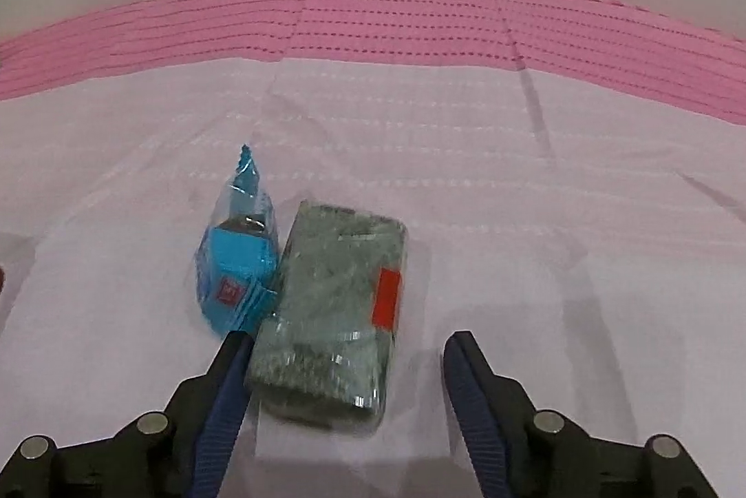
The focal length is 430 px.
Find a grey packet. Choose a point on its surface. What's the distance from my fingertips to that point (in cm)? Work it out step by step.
Where the fingertips would meet: at (355, 347), depth ≈ 12.9 cm
Grey packet: at (336, 308), depth ≈ 11.5 cm
Ahead = object depth - fingertip depth = 11.5 - 12.9 = -1.4 cm
Right of the fingertips ≈ -0.5 cm
Down from the fingertips ≈ -1.5 cm
Straight-line distance = sqrt(ahead^2 + right^2 + down^2) = sqrt((-1.4)^2 + (-0.5)^2 + (-1.5)^2) = 2.1 cm
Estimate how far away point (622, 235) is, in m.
0.154
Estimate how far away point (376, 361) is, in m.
0.107
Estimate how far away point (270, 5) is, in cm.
29.2
